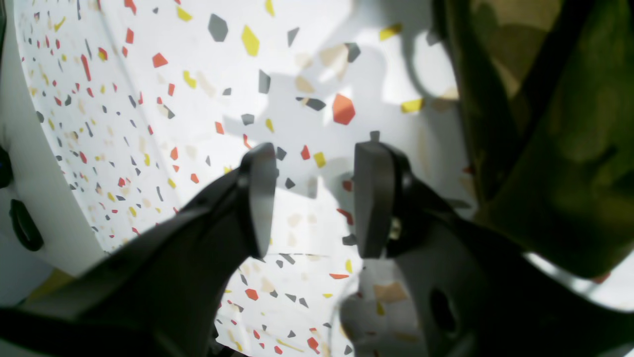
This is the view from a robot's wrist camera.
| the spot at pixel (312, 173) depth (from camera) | 148 millimetres |
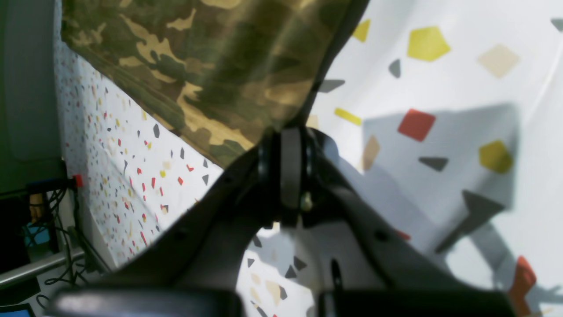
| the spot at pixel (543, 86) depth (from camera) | 67 millimetres |
